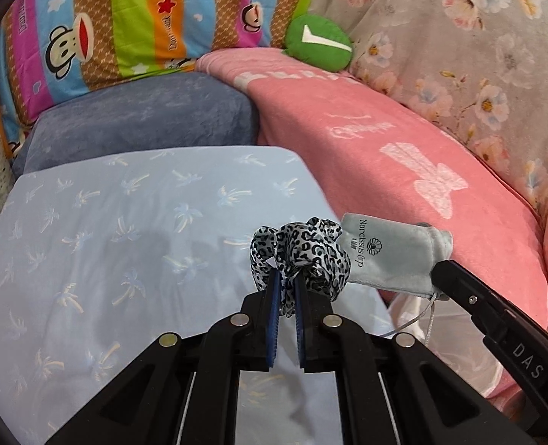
| the sheet near column 113, row 241 z distance from camera | 10.1 in |
| the small plush near column 318, row 43 z distance from camera | 33.9 in |
| the blanket near column 417, row 165 z distance from camera | 18.2 in |
